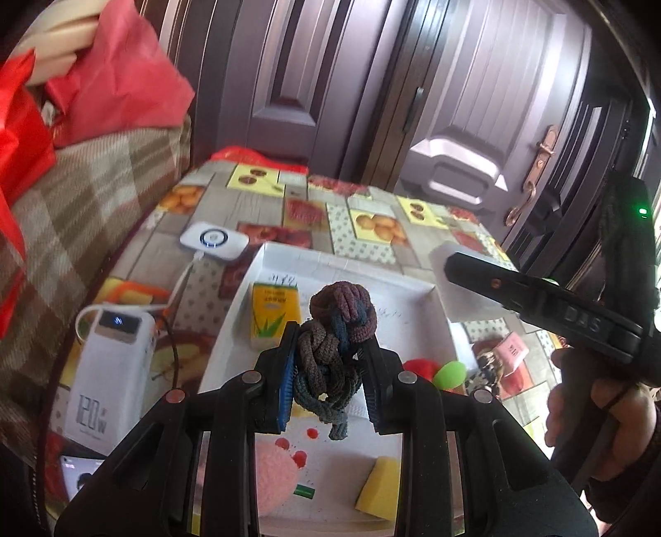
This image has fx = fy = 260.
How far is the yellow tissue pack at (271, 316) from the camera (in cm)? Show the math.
Real span: about 5.0 cm
Endpoints: (252, 316), (300, 317)
Apparent span = sqrt((300 - 252)^2 + (317 - 316)^2) = 48 px
Distance = focal length * real span / apparent span = 260 * 5.0 / 48 = 27.1 cm
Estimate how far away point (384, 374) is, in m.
0.082
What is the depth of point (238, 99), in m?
0.647
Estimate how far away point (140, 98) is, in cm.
28.0
